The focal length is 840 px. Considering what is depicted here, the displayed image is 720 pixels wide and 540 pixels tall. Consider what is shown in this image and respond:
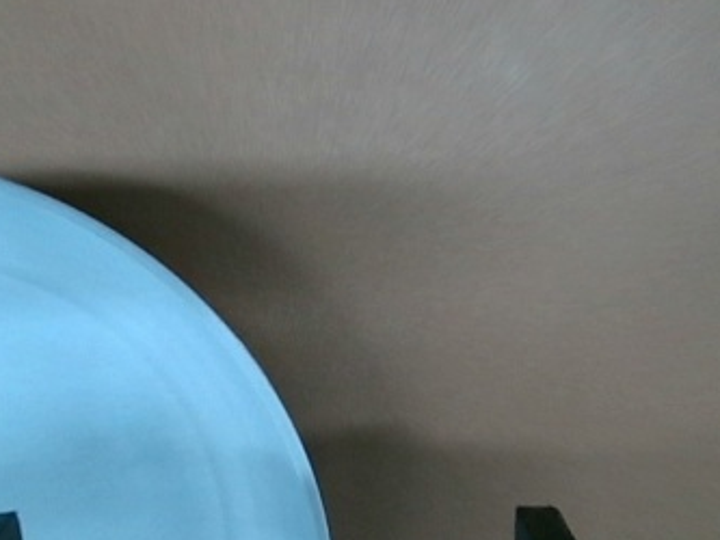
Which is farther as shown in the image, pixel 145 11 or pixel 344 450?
pixel 344 450

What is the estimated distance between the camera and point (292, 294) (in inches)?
8.17

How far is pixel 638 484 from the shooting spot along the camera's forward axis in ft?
0.718

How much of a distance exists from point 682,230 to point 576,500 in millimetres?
73

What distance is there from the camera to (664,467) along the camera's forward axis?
0.218 m

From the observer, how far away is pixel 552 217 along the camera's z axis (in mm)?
207

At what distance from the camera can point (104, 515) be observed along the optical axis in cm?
20.9

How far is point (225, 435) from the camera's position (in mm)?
203

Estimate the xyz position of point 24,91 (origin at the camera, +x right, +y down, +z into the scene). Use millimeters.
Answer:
(-81, -43, 197)

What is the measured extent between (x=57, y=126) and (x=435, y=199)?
94 millimetres

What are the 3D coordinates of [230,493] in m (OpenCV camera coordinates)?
(-0.032, 0.055, 0.206)

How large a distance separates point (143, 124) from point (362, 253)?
0.203 ft

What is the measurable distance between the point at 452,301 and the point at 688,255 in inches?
2.34

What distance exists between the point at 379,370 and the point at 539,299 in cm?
4.3

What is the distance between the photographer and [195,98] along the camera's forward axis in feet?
0.653

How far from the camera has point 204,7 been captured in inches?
7.70

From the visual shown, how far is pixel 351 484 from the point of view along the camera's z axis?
217mm

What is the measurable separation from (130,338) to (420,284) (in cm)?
7.2

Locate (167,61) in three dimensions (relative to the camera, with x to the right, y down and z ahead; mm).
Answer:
(-46, -50, 197)
